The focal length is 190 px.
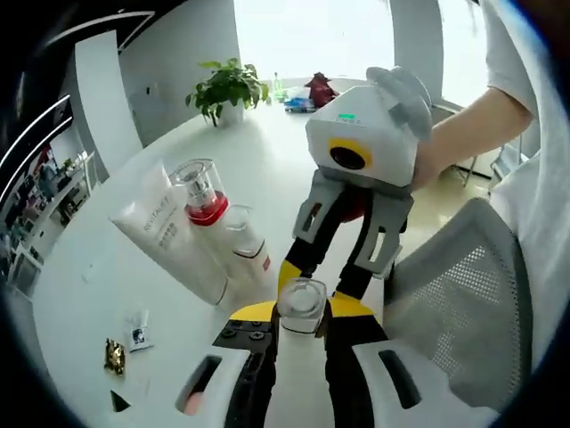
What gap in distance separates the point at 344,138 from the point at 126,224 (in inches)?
5.69

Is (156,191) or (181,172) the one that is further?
(181,172)

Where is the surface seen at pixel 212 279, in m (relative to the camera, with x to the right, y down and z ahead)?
(-0.080, 0.068, 0.177)

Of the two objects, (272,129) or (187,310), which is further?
(272,129)

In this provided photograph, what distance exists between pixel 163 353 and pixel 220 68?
105.1 centimetres

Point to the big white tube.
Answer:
(169,234)

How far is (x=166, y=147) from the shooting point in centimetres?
75.1

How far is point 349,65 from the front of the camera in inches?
62.00

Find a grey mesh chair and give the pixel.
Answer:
(463,294)

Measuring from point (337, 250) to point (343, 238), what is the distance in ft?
0.081

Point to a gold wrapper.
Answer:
(114, 356)

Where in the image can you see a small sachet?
(138,334)

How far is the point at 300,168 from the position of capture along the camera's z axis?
0.445 metres

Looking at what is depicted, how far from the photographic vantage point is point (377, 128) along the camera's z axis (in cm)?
8.5

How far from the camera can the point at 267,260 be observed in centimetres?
20.6

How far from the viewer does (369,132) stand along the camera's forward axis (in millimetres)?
87

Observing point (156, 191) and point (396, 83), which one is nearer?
point (396, 83)

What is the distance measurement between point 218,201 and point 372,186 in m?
0.135

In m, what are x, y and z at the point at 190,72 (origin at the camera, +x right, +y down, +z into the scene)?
(-1.378, -1.968, 1.802)

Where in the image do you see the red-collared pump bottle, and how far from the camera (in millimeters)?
(223,223), 161 millimeters

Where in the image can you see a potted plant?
(228,86)

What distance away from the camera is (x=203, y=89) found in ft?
2.186

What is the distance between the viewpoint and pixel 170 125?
2398 mm
